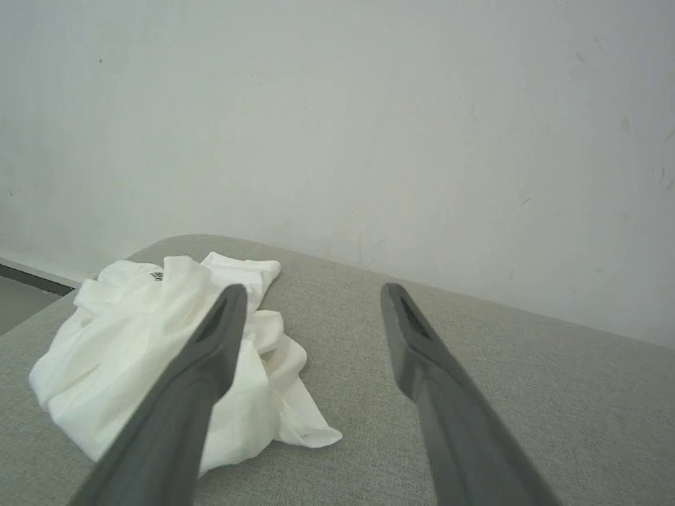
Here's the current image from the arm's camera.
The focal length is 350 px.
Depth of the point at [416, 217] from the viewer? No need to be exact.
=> 59 cm
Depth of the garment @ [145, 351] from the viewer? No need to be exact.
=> 20 cm
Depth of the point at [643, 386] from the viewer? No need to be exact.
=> 36 cm
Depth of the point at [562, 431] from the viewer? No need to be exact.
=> 28 cm
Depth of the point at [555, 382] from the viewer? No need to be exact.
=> 33 cm
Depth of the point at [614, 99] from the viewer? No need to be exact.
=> 46 cm
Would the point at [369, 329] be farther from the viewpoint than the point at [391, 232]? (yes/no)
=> No
